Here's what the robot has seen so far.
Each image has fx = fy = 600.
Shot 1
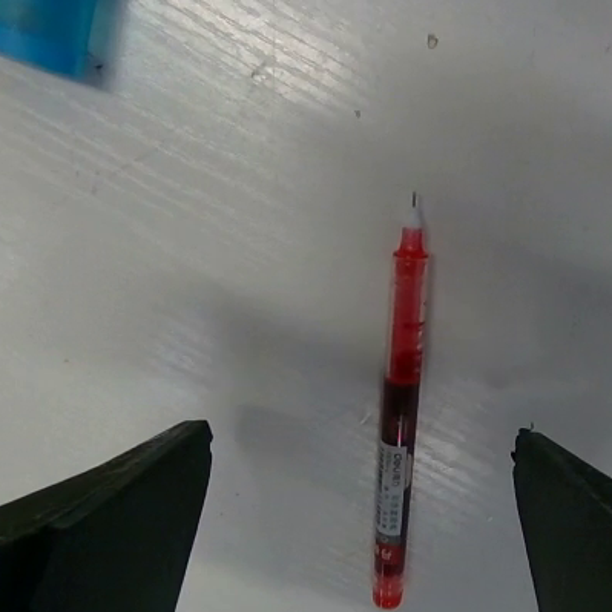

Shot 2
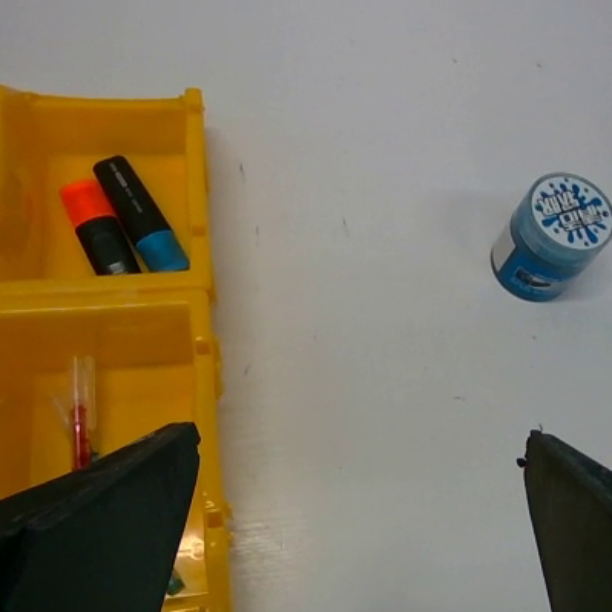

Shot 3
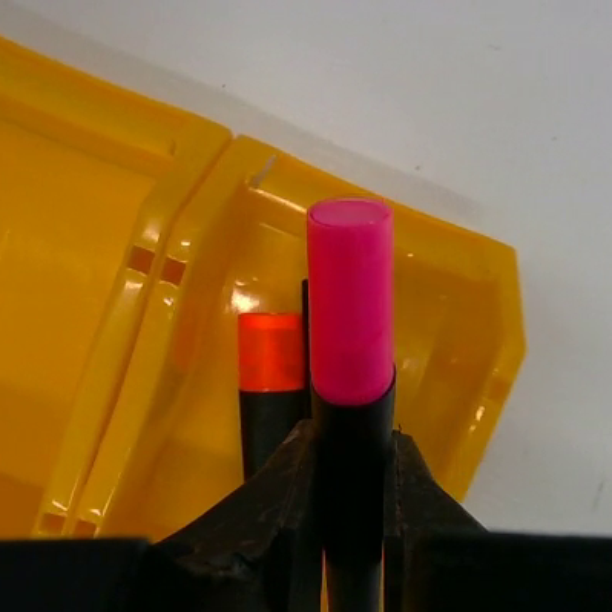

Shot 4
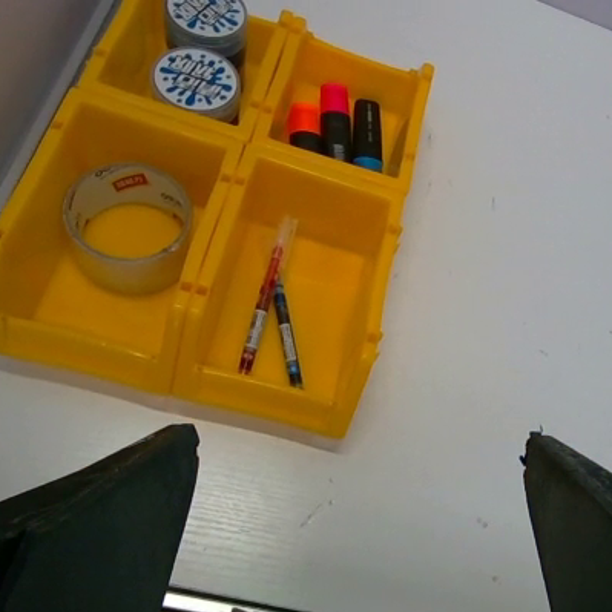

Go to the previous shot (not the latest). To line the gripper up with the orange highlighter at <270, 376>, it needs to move 0.041 metres left.
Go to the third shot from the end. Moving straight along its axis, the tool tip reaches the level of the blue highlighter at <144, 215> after 0.248 metres.
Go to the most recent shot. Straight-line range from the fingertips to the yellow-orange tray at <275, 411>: 0.267 metres.
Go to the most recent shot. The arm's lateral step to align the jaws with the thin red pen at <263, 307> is 0.084 metres left.
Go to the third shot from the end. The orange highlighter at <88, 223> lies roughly 0.320 metres from the fingertips.
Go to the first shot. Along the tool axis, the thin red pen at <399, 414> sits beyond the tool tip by 0.013 metres.
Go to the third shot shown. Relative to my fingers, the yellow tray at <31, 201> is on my left.
